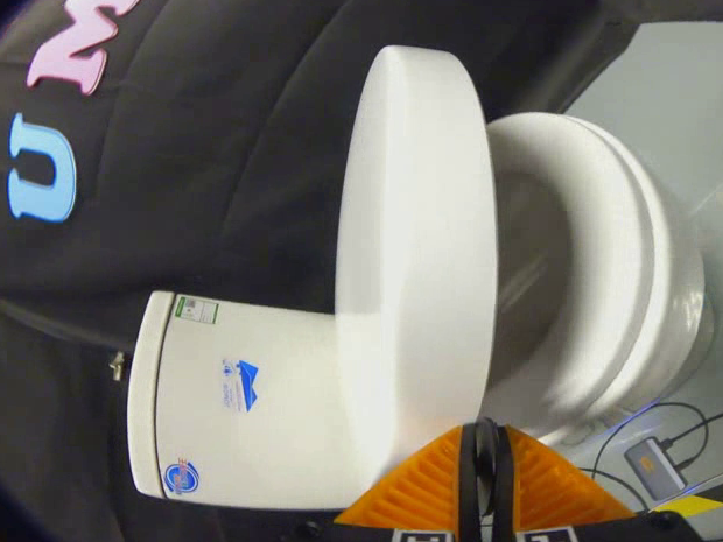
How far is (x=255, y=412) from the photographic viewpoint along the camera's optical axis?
1.464 ft

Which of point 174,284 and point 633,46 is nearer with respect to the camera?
point 633,46

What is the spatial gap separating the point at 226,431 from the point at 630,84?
0.97 meters

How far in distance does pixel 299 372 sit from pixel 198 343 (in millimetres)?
152

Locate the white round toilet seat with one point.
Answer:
(596, 269)

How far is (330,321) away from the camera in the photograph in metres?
0.57

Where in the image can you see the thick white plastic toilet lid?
[415,269]

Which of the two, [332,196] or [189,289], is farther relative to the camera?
[189,289]

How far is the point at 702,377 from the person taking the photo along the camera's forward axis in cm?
34.3

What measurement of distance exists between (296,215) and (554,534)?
94.3 cm

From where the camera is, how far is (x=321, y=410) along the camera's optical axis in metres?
0.46

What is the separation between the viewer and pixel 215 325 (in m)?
0.53

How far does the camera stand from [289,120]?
0.76 metres

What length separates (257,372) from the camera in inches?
19.23

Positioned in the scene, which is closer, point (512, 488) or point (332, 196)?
point (512, 488)

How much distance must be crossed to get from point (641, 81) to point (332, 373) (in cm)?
82.6

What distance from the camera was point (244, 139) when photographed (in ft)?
2.55

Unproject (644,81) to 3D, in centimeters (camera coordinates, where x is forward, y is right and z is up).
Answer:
(50.8, 51.4, 44.9)

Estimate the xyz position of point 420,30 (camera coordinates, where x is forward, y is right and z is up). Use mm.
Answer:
(637, 73, 564)

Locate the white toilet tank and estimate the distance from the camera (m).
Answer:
[240,403], 0.449 m
